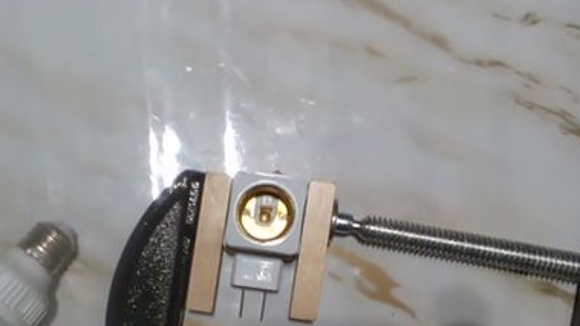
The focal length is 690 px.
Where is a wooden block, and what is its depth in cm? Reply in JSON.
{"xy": [208, 247], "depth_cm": 37.2}
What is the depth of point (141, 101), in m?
0.392
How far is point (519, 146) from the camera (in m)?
0.392
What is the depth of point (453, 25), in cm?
39.1
